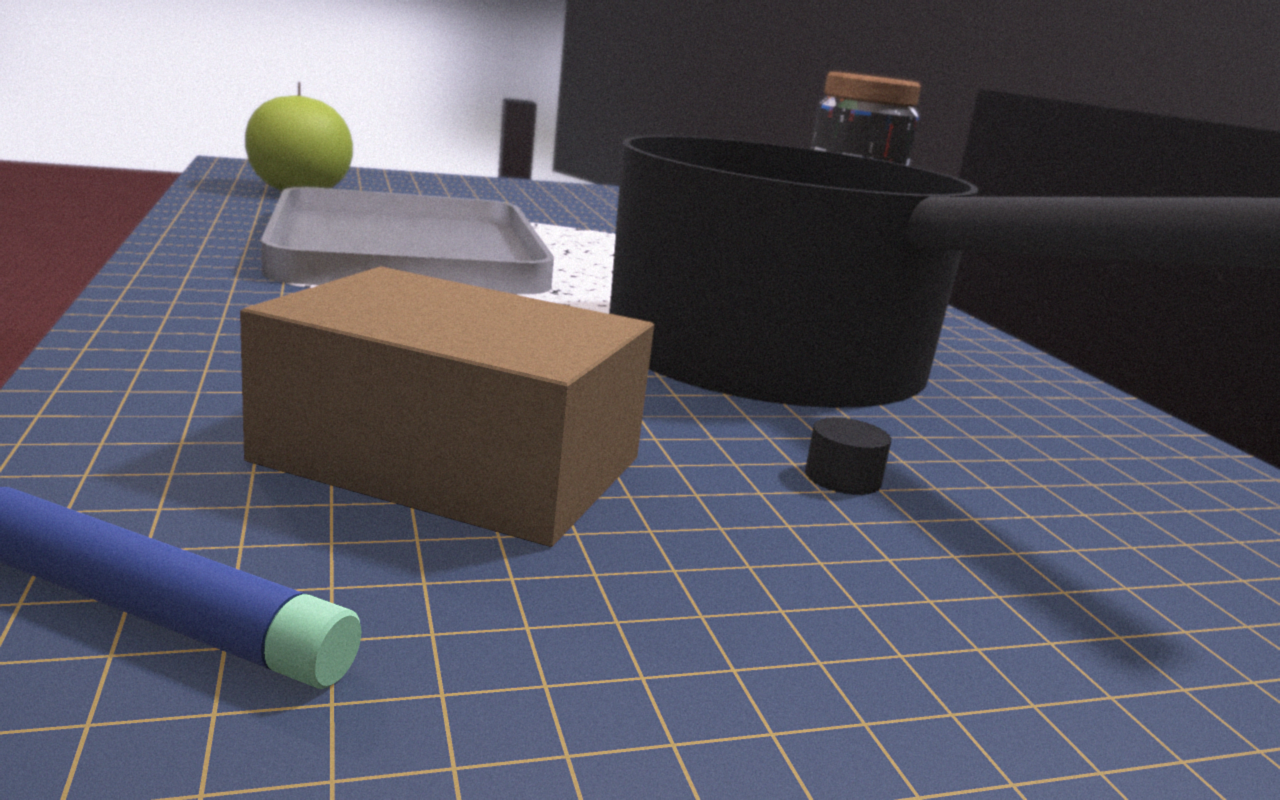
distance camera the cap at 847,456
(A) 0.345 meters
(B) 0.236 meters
A
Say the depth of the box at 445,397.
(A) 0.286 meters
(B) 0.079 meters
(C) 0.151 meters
A
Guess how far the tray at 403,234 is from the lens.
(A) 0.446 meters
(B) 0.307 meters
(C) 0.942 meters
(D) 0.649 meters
D
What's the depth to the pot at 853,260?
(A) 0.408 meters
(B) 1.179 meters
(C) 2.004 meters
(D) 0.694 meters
A
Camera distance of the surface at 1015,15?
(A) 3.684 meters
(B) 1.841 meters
A
